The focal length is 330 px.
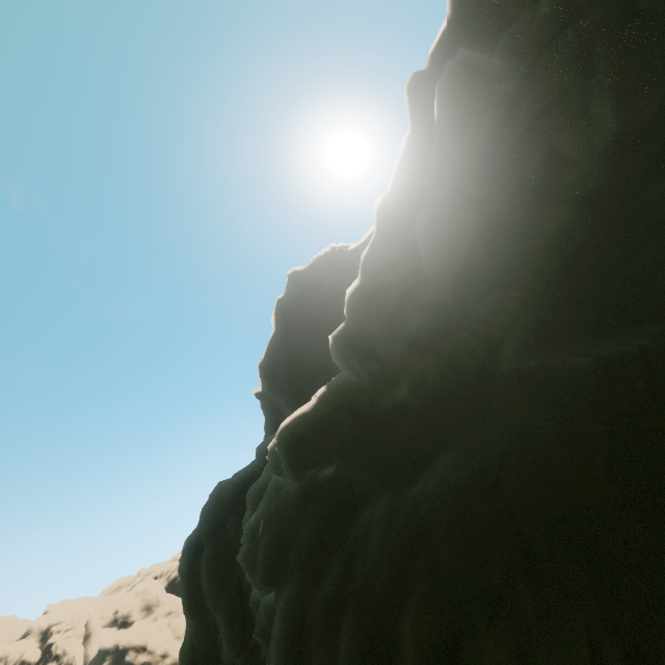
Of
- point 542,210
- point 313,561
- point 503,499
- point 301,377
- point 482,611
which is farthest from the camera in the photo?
point 301,377

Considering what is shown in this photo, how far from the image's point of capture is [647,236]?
4.28 meters

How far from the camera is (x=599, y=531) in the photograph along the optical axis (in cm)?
496

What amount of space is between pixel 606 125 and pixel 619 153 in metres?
0.43

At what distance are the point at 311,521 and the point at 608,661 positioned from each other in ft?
22.2

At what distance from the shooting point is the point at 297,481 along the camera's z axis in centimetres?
1042

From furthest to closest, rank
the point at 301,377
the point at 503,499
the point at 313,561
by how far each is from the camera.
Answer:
the point at 301,377 → the point at 313,561 → the point at 503,499

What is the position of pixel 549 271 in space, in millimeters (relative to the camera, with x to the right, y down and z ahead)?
(3568, -1001, 5477)

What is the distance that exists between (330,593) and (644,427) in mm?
7101

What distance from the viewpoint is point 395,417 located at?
9945 millimetres

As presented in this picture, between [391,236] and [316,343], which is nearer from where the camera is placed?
[391,236]

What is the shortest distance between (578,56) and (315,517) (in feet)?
35.5

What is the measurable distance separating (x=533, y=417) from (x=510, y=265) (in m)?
2.96

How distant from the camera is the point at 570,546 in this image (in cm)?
525

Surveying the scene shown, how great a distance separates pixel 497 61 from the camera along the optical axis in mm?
5332

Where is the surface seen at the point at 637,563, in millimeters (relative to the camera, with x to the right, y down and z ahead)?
(4081, 3094, 4449)

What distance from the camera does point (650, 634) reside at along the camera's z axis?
13.5 feet

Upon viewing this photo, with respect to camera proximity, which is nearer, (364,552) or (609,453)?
(609,453)

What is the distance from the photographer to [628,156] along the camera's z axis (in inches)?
179

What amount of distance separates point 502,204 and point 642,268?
2.05 metres

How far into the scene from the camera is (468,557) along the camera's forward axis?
6125mm

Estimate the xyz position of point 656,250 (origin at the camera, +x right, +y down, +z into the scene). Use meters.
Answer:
(4.18, -1.05, 4.29)

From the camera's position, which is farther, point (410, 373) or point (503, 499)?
point (410, 373)
